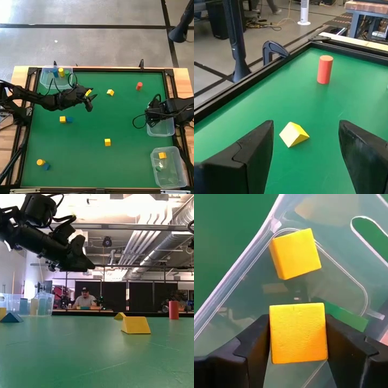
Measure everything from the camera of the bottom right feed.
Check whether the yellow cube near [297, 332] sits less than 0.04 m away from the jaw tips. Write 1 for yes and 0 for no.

1

